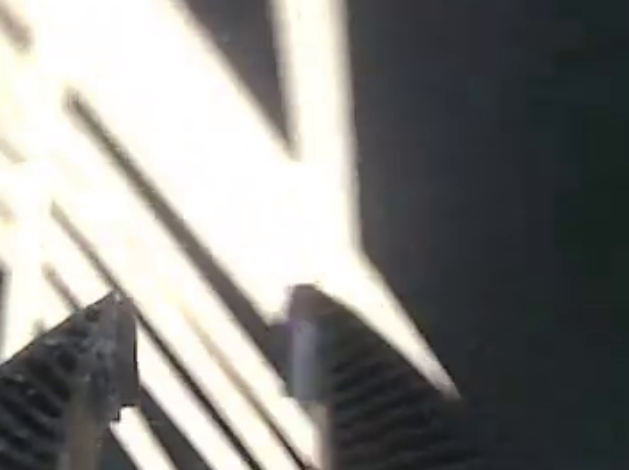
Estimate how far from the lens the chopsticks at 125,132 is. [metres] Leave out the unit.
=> 0.160
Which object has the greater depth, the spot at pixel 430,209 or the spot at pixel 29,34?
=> spot at pixel 430,209
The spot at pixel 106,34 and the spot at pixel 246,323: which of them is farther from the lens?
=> spot at pixel 246,323
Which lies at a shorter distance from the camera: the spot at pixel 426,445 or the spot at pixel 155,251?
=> spot at pixel 426,445
